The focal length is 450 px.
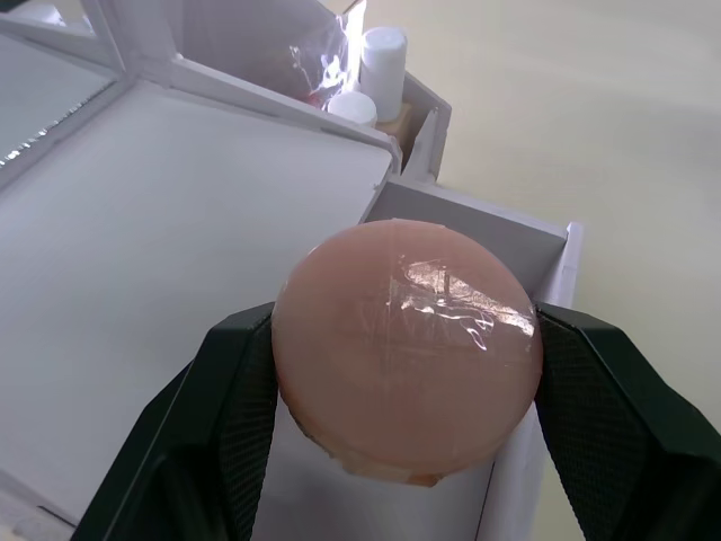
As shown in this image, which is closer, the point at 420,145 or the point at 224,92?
the point at 224,92

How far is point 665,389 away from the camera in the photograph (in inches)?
2.42

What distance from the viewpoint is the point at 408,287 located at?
0.273ft

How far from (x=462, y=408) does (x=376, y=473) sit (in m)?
0.018

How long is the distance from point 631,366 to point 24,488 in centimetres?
12.9

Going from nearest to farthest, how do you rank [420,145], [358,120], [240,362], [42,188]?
[240,362], [42,188], [358,120], [420,145]

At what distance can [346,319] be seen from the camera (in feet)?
0.263

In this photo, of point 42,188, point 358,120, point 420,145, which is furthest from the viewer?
point 420,145

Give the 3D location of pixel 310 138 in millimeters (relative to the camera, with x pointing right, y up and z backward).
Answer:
(-21, 52, -179)

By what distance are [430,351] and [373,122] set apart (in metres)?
0.151

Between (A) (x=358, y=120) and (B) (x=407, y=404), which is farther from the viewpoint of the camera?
(A) (x=358, y=120)

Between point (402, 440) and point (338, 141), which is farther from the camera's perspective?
point (338, 141)

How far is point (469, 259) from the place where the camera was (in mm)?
88

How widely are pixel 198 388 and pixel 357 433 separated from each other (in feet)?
0.087

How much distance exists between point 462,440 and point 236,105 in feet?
0.545

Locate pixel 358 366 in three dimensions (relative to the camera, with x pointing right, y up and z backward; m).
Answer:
(-0.001, -0.017, -0.077)

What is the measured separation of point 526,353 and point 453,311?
1.5 centimetres

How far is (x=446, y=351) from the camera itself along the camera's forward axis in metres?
0.078

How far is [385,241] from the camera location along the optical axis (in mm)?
89

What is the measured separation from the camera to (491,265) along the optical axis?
8.9 centimetres

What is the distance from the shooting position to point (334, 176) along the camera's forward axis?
167 mm

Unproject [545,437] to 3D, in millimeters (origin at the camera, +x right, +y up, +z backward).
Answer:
(35, -32, -83)

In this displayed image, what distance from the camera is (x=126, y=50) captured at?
0.181m
